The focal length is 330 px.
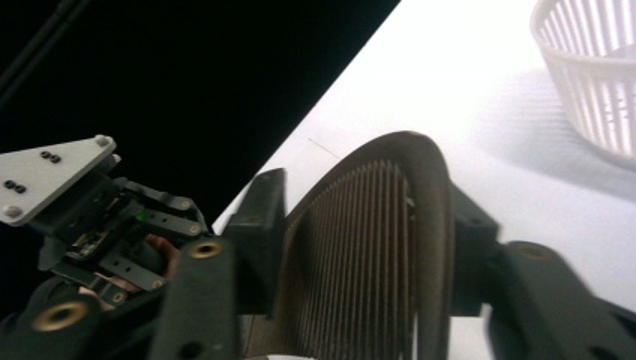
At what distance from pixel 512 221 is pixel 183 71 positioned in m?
0.981

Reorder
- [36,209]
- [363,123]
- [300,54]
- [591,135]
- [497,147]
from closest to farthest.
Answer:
[36,209], [591,135], [497,147], [363,123], [300,54]

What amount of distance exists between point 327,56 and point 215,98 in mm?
428

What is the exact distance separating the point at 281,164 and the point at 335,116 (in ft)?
0.351

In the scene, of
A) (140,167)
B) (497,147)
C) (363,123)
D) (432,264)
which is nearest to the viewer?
(432,264)

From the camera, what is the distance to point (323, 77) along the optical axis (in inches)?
47.16

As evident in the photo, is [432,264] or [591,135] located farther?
[591,135]

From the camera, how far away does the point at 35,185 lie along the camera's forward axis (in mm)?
174

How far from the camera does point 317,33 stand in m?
1.123

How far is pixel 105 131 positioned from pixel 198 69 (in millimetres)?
322

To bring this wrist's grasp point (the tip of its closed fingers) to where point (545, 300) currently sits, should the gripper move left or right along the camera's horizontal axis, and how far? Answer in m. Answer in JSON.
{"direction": "right", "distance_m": 0.032}

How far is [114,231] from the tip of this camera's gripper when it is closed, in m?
0.169

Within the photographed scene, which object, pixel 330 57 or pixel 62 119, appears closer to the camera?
pixel 62 119

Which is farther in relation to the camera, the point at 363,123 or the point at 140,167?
the point at 140,167

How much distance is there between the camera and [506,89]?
30.0 cm

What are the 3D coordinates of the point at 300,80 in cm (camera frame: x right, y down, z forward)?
(-5.9, -35.3, 116.1)

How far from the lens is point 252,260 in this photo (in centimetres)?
8.1

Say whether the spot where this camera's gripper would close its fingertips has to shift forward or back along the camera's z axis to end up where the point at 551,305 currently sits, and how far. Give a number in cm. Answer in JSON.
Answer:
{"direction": "back", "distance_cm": 5.5}

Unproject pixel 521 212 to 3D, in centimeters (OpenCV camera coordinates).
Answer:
(14.9, 2.4, 23.7)

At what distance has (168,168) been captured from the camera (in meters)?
1.067

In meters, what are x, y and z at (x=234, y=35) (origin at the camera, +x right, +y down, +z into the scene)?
(-0.255, -0.445, 1.002)

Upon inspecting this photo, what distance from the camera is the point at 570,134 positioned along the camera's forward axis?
242 millimetres

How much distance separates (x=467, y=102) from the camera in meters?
0.322

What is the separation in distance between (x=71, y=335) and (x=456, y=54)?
0.407m

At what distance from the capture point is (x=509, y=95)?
0.295 meters

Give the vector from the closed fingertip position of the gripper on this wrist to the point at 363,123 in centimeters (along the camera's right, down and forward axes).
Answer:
(5.0, -7.7, 30.0)

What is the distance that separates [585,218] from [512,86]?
5.62 inches
